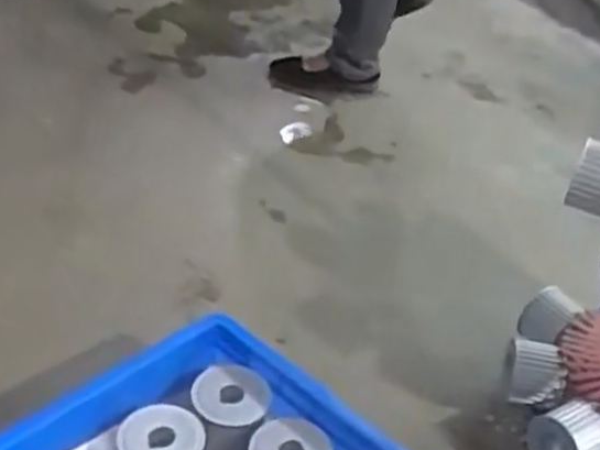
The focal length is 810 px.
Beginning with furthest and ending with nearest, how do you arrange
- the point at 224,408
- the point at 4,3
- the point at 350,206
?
the point at 4,3 > the point at 350,206 > the point at 224,408

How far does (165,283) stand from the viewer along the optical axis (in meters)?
1.181

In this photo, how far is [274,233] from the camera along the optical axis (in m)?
1.251

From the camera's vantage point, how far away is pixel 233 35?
6.189ft

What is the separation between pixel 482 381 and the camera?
98.2cm

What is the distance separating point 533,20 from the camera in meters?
1.989

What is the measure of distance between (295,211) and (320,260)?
0.095m

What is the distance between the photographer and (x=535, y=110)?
1622 mm

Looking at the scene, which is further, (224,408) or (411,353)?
(411,353)

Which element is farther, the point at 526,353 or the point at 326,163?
the point at 326,163

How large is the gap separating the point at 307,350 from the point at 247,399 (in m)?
0.265

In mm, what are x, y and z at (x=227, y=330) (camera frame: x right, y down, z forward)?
(-74, 110, 857)

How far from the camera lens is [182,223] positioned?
1.283 metres

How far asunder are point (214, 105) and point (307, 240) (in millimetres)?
432

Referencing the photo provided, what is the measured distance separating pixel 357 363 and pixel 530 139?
2.735 feet

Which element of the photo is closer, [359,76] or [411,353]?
[411,353]

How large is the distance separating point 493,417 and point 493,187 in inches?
20.51

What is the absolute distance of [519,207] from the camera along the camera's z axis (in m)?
1.345

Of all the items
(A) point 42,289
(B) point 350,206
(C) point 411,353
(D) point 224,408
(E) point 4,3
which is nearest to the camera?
(D) point 224,408

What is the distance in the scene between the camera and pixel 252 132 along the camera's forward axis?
1.479 metres

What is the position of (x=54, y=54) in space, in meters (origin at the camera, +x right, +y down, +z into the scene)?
(-0.464, -0.325, 1.603)

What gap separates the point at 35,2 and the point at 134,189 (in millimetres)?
641

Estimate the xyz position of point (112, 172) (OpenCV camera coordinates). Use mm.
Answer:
(-300, -85, 1350)
